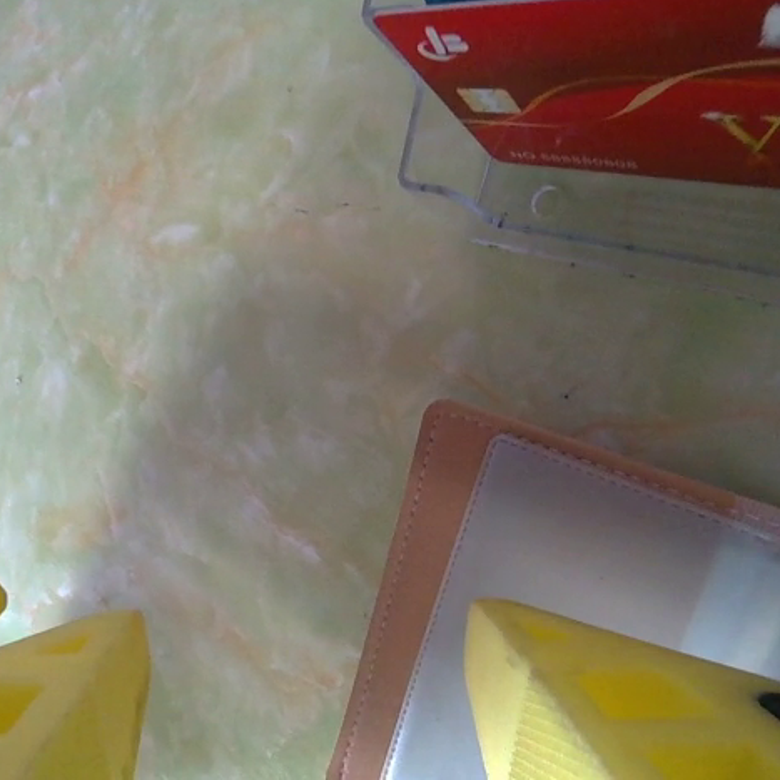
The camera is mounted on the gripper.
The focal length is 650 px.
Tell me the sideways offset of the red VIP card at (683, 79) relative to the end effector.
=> I'd say 55mm right.
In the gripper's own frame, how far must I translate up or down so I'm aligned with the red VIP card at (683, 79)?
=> Move 73mm up.
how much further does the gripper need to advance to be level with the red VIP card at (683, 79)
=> Close to 34mm.
